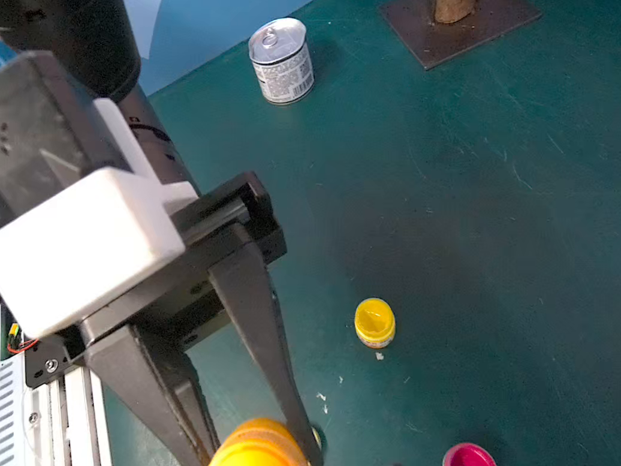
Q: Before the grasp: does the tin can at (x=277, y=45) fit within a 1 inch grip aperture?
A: Nope.
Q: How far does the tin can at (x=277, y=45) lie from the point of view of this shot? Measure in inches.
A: ~19.9 inches.
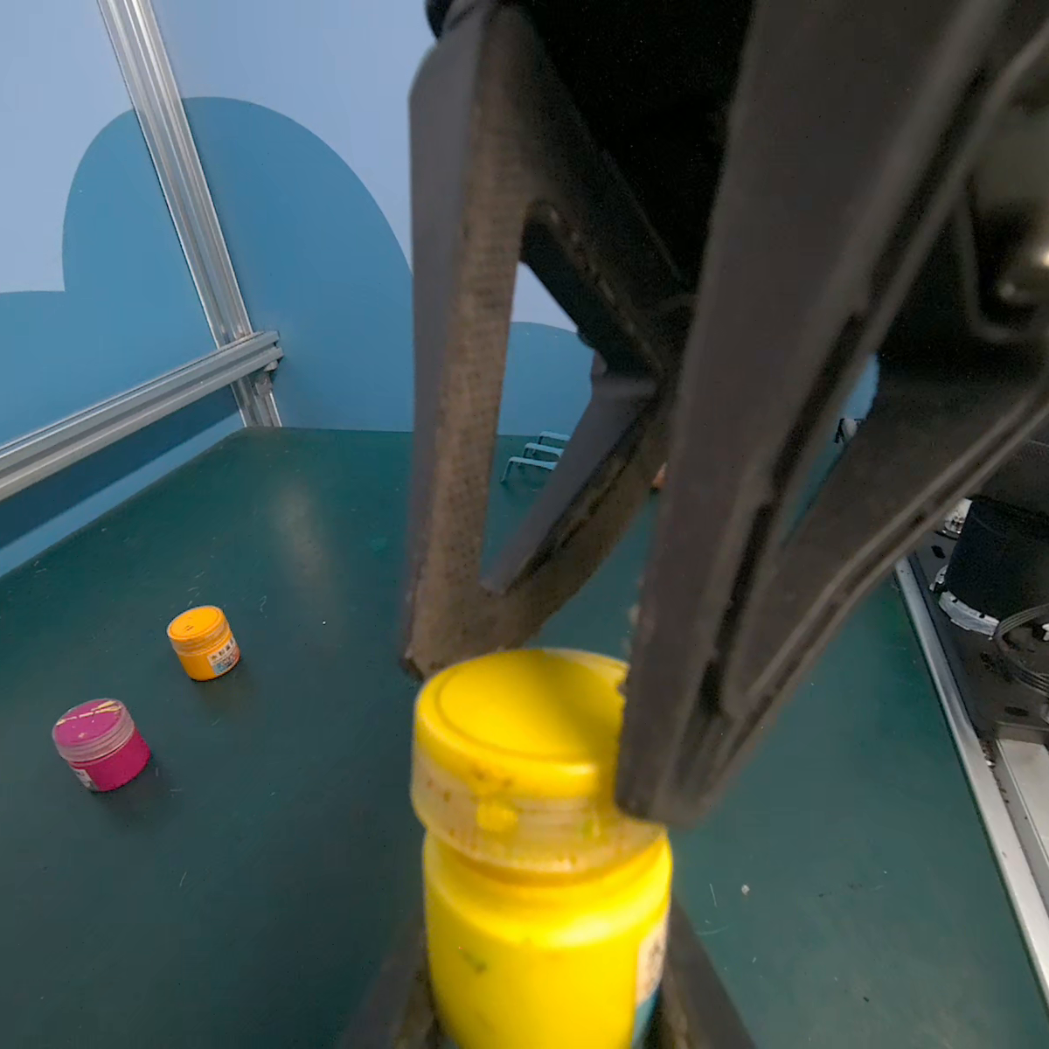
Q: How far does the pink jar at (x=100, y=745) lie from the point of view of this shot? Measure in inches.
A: ~11.5 inches.
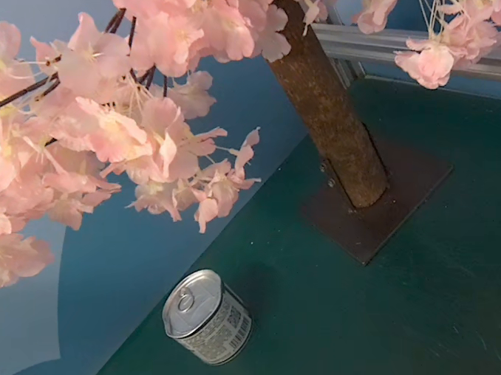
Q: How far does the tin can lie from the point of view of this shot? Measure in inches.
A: ~19.8 inches.
